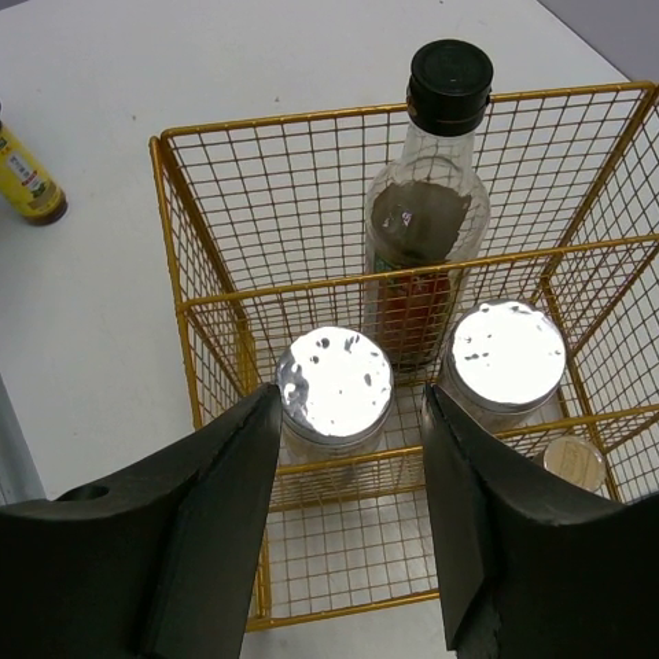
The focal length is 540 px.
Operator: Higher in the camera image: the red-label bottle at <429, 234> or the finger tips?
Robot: The red-label bottle at <429, 234> is higher in the camera image.
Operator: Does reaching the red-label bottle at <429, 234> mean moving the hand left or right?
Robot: To grasp the red-label bottle at <429, 234>, the jaws have to slide right.
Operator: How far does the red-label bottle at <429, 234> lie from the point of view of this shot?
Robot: In camera coordinates, the red-label bottle at <429, 234> has a depth of 26.1 centimeters.
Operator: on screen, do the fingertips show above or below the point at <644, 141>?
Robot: The fingertips appear below the point at <644, 141> in the frame.
